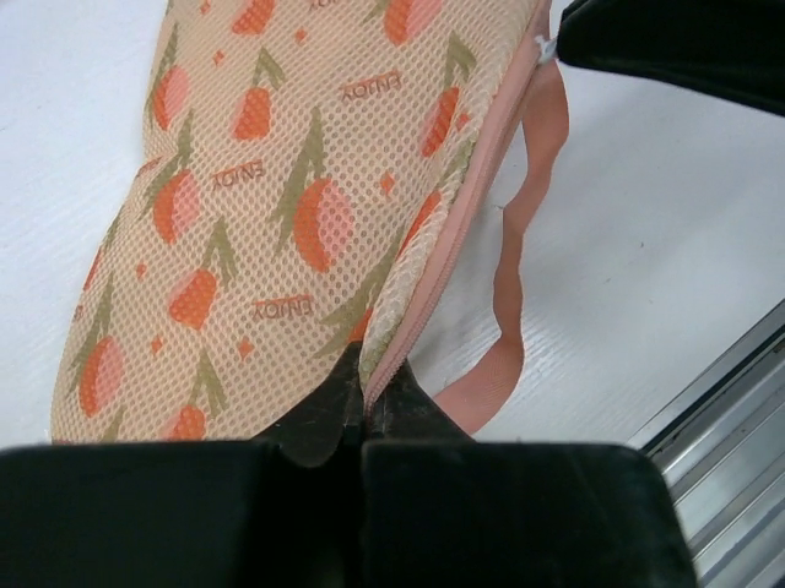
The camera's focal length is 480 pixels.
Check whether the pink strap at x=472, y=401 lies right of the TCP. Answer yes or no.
yes
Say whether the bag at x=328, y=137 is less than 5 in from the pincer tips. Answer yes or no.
yes
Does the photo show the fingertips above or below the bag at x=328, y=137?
below
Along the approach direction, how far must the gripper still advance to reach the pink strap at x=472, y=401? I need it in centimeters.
approximately 3.2 cm
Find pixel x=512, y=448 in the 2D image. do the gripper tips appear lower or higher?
higher
